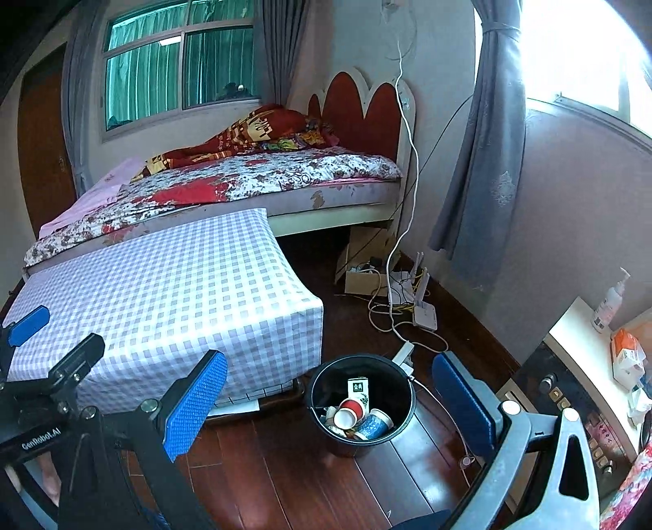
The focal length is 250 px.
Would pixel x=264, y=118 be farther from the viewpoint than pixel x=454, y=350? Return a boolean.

True

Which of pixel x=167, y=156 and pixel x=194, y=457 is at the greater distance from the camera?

Pixel x=167, y=156

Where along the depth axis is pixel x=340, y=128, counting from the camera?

Roughly 57.7 inches

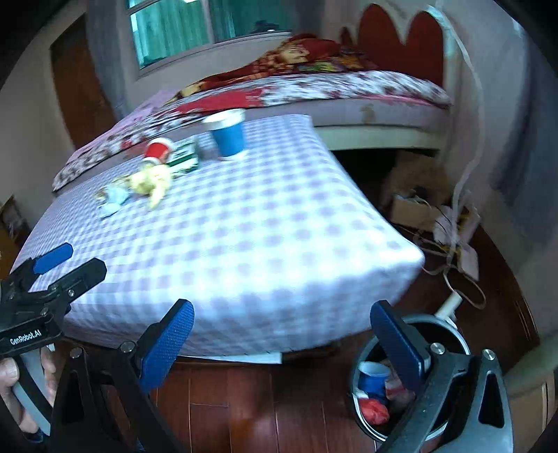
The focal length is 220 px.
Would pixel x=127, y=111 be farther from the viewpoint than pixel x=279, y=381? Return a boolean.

True

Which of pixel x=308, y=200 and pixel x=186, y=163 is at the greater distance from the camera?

Pixel x=186, y=163

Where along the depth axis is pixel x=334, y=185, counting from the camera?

Roughly 10.0 inches

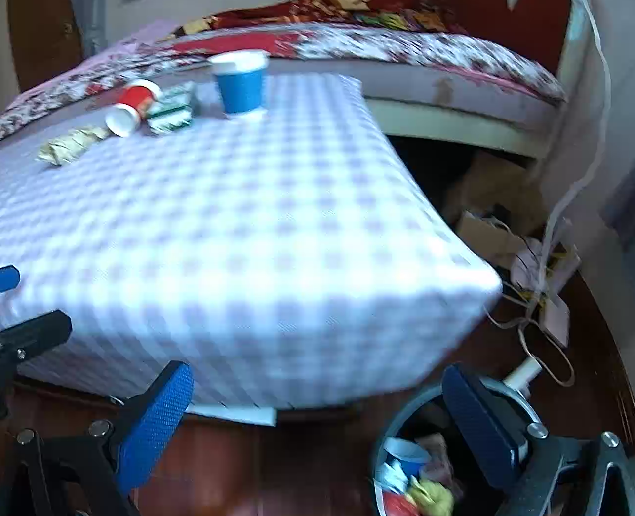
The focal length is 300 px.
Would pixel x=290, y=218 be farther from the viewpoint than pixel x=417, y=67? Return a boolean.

False

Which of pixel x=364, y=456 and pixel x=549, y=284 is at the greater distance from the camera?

Pixel x=549, y=284

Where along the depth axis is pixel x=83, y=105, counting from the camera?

Roughly 21.0 inches

